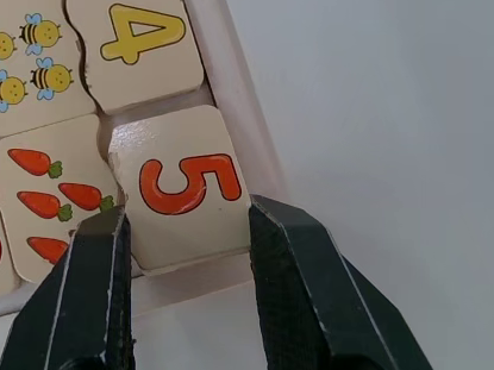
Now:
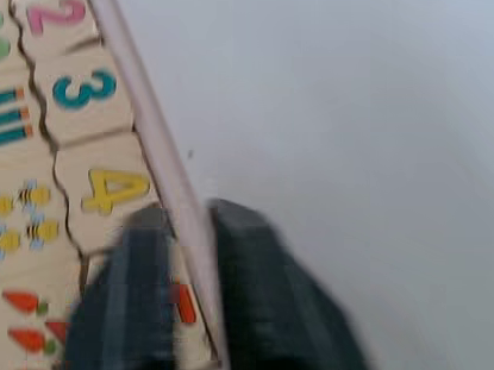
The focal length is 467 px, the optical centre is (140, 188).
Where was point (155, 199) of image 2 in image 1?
[191, 46]
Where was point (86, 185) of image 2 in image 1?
[106, 25]
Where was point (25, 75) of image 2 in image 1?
out of view
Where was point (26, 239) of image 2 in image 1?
[33, 88]
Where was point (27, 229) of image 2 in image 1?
[34, 75]
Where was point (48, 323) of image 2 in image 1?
[62, 185]
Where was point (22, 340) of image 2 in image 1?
[33, 205]
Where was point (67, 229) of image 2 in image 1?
[82, 78]
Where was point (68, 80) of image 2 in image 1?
out of view
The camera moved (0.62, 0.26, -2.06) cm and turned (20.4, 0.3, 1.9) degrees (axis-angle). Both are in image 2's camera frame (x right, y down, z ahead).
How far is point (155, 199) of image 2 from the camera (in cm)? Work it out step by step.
Same point in image 1: (191, 46)
Lens distortion: small
With the camera's turn undone = (191, 46) rotated by (-20.4, -0.3, -1.9) degrees = (185, 215)
Disparity in x = 185 − 155 = 30 px
Pixels from centre = 185 − 140 = 45 px
Depth = (focal length × move right − pixels from centre × move ahead) / disparity = (467 × 0.62 − 45 × (-2.06)) / 30 = (289.54 − (-92.7)) / 30 = 382.24 / 30 = 12.7 cm
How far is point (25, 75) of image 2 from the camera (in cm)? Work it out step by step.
Same point in image 1: out of view, so can't triangulate
Estimated depth ≈ 15.7 cm
